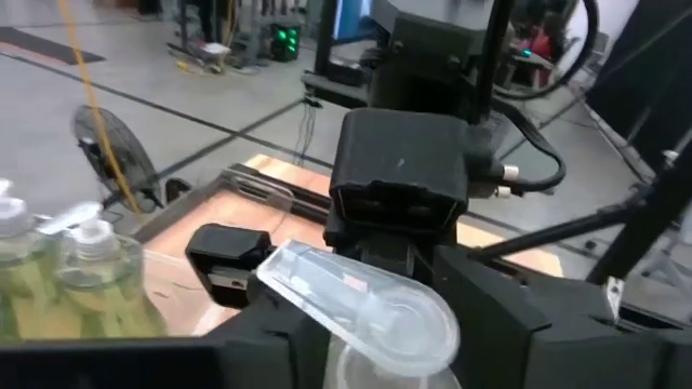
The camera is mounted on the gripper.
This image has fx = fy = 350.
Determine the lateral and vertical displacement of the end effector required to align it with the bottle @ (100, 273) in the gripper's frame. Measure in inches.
8.3 inches to the left and 3.9 inches down

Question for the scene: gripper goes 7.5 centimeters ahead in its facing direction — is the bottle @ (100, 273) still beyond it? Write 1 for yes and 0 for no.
1

